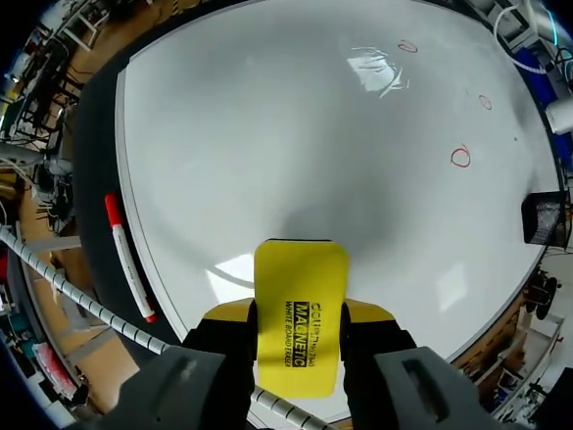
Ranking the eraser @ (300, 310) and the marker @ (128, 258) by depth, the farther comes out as the marker.
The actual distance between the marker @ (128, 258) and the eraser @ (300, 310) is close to 19.2 cm.
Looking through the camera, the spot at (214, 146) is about 17.1 cm away.
